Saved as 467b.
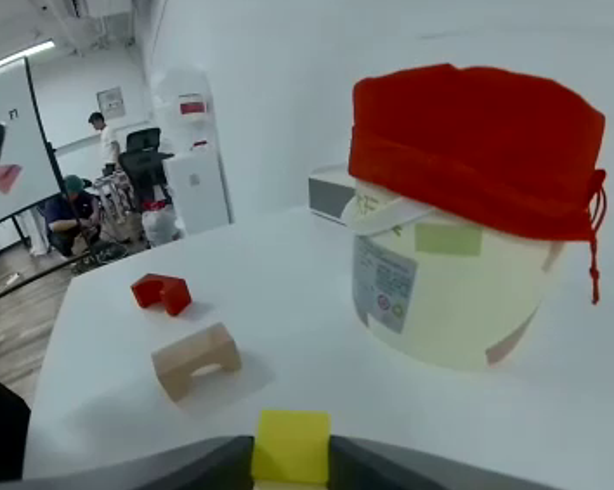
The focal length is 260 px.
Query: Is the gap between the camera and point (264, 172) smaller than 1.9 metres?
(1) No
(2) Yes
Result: (2) Yes
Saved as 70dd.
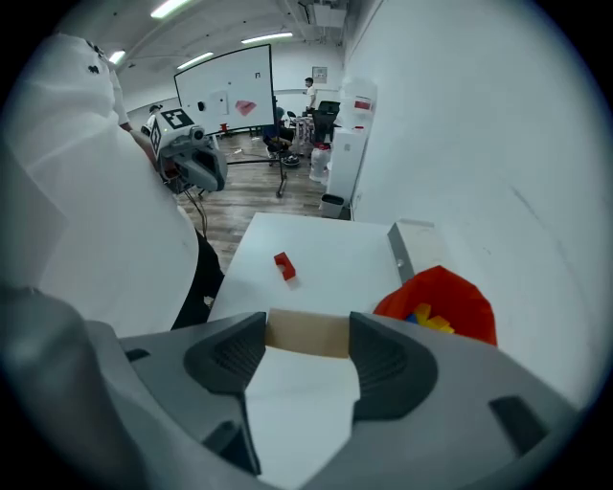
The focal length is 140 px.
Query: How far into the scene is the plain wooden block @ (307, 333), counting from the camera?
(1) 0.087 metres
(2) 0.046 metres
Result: (1) 0.087 metres
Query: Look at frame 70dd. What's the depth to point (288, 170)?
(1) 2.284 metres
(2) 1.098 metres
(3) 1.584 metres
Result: (1) 2.284 metres
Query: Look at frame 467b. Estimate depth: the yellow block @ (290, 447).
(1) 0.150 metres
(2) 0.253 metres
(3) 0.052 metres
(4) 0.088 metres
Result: (4) 0.088 metres
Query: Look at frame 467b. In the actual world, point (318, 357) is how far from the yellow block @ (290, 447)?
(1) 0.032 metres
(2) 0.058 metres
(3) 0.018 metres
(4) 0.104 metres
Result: (4) 0.104 metres
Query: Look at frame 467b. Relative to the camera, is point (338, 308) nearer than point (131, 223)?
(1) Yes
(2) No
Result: (1) Yes
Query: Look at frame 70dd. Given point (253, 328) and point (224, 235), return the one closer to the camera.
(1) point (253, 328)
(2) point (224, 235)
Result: (1) point (253, 328)
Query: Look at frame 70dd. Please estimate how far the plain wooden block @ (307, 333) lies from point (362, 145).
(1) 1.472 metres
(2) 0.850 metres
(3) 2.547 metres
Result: (1) 1.472 metres
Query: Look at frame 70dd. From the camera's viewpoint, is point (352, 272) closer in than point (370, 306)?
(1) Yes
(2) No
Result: (2) No
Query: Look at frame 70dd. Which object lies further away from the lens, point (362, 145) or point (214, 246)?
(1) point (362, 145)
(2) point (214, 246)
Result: (2) point (214, 246)
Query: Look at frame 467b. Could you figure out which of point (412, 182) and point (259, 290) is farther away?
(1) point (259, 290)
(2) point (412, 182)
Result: (1) point (259, 290)
